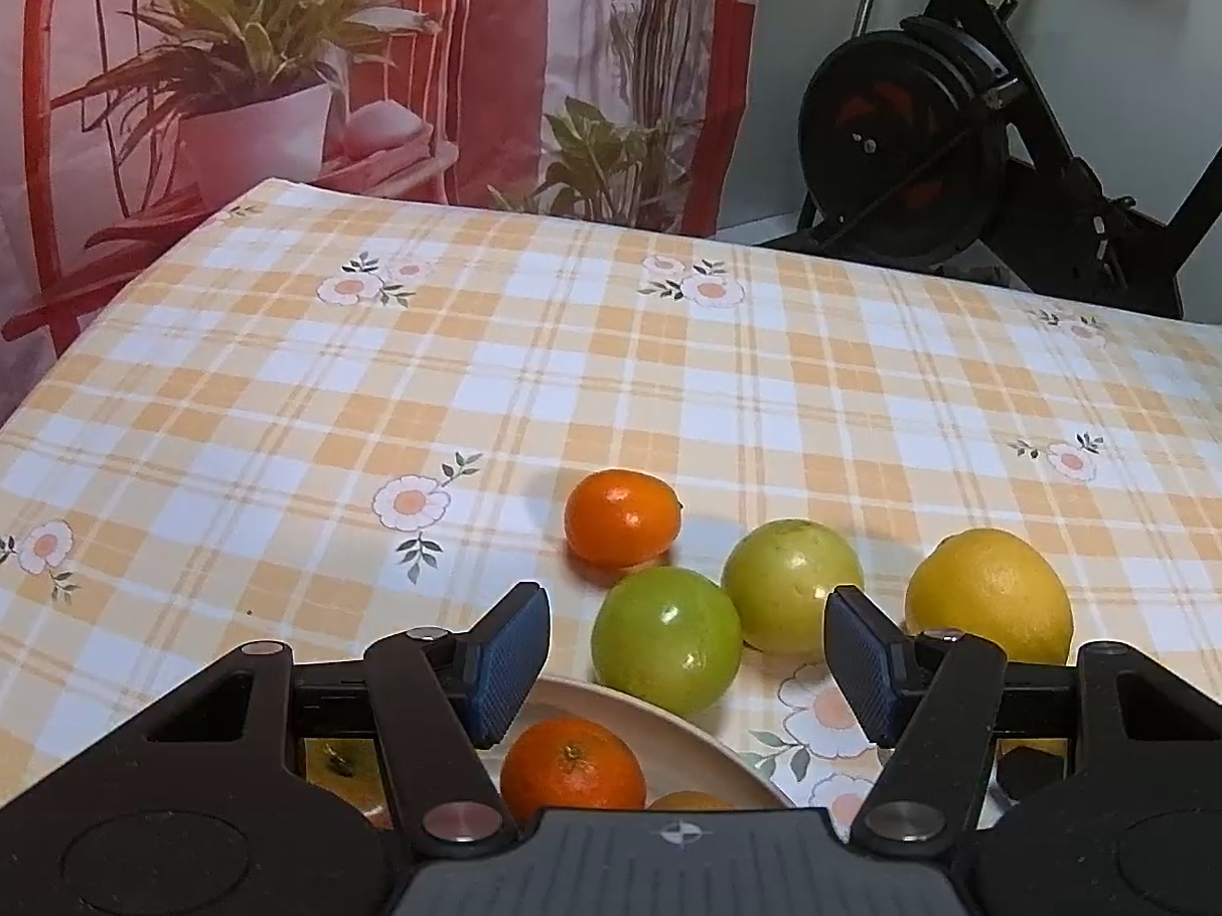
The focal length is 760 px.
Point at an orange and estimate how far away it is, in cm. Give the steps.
Pixel: (624, 519)
Edge pixels: (565, 518), (679, 518)
Span in the image = 679 - 565 = 114 px
True span: about 4.0 cm
Depth = focal length * true span / span in the image = 760 * 4.0 / 114 = 26.7 cm
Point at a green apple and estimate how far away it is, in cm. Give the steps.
Pixel: (780, 574)
Edge pixels: (753, 645), (821, 525)
Span in the image = sqrt((821 - 753)^2 + (645 - 525)^2) = 138 px
True span: about 4.5 cm
Depth = focal length * true span / span in the image = 760 * 4.5 / 138 = 24.8 cm
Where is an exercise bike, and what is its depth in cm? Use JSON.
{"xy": [909, 115], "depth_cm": 125.8}
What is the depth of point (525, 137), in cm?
76.0
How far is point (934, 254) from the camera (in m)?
1.364
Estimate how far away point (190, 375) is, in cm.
31.9
